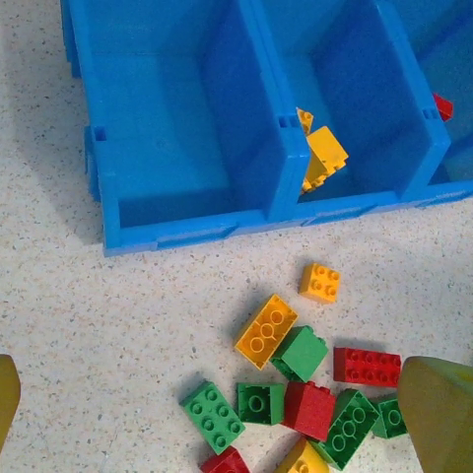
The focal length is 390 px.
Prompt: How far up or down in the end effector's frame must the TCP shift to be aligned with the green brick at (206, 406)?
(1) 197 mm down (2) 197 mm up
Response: 1

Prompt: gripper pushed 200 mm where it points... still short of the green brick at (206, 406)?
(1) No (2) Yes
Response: 1

